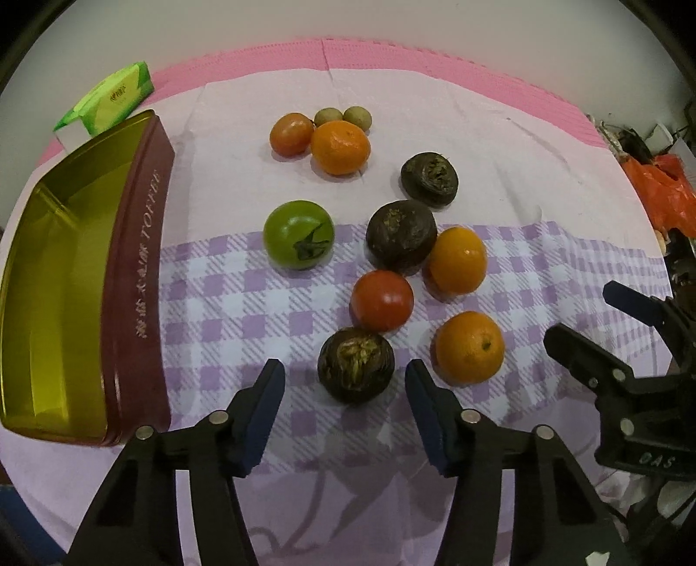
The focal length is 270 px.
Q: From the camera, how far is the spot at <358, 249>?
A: Close to 16.1 centimeters.
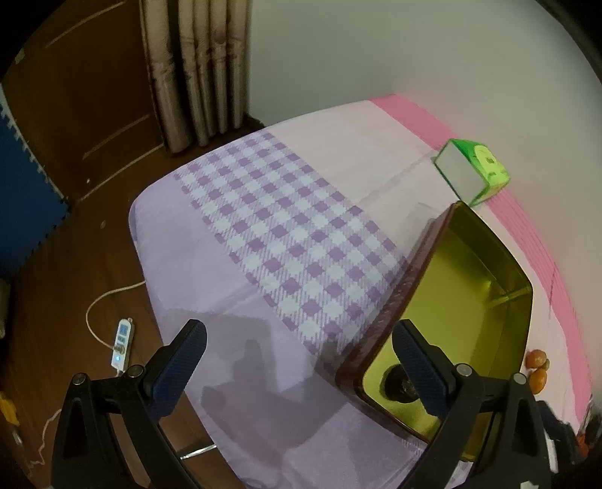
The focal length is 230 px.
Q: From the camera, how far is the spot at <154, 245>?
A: Close to 19.5 centimeters.
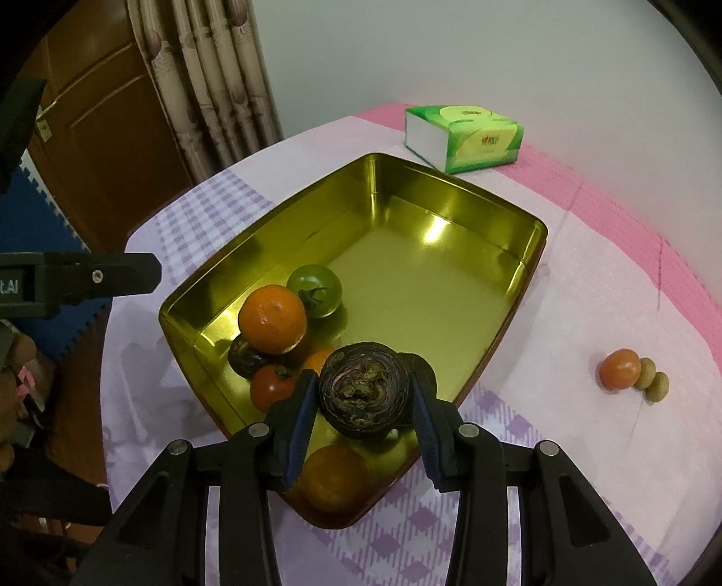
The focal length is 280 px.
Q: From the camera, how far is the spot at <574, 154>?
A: Close to 29.4 centimeters.
